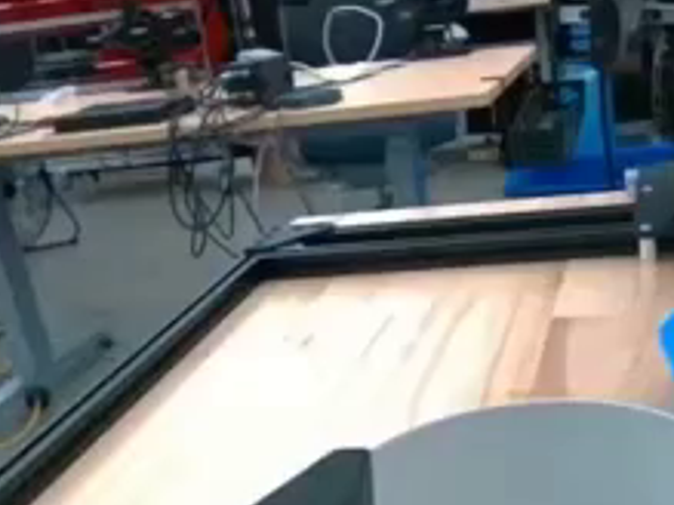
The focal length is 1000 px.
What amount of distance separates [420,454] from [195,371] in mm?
302

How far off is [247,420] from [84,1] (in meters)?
3.633

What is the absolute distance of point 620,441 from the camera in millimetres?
367

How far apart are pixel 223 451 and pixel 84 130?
197.0 cm

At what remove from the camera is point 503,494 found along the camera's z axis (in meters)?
0.385

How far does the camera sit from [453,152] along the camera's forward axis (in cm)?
320.0

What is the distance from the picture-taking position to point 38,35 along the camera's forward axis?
4.083 metres

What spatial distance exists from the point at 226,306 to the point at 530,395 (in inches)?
11.41

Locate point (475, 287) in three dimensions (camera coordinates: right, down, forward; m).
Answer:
(0.100, 0.026, 0.707)

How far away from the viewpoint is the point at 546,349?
0.586m

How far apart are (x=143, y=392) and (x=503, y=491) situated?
309mm

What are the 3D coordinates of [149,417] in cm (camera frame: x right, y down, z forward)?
(-10.8, 9.7, 59.6)

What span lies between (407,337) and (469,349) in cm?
5.0

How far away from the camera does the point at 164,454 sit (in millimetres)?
547

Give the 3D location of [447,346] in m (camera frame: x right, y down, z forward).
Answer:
(0.070, 0.059, 0.618)

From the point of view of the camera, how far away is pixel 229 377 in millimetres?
632

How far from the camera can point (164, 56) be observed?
3.276 meters

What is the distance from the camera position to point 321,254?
2.647 feet
